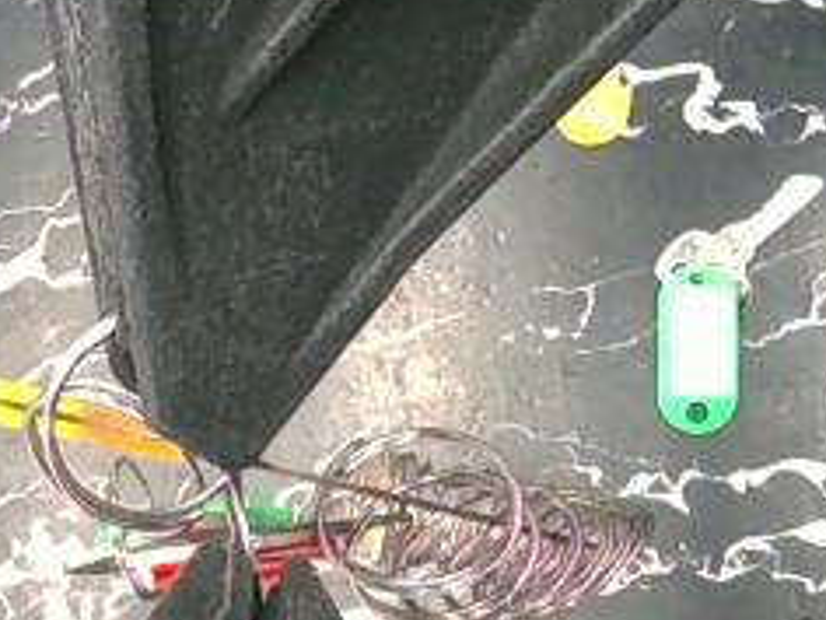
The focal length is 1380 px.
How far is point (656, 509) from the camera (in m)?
0.401
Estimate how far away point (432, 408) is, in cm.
42.1
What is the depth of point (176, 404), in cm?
13.0
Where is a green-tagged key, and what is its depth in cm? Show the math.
Position in the image: (698, 299)
Edges: (700, 267), (700, 432)
Size in the image = 432 - 267 = 165 px
True size: about 4.8 cm
Distance from the camera = focal length * true size / size in the image = 1380 * 4.8 / 165 = 40.1 cm
